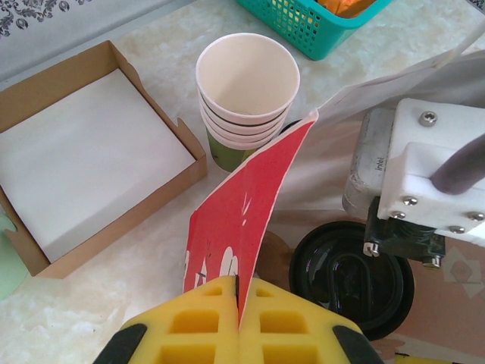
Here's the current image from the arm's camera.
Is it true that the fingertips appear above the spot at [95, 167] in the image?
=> No.
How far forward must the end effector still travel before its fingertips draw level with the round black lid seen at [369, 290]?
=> 91 mm or so.
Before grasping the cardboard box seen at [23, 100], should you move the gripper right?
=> no
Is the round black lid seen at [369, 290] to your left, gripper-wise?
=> no
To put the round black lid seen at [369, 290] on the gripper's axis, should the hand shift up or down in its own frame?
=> It's down in the gripper's frame.
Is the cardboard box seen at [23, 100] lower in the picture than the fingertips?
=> No.
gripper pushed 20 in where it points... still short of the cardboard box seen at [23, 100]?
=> no
